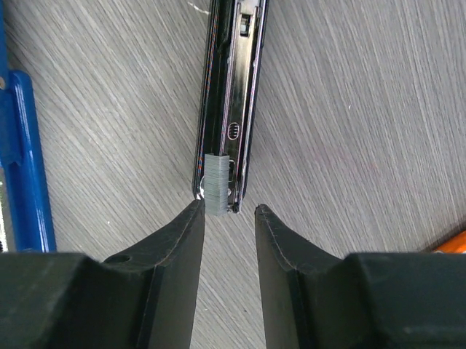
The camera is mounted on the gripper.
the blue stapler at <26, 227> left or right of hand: Left.
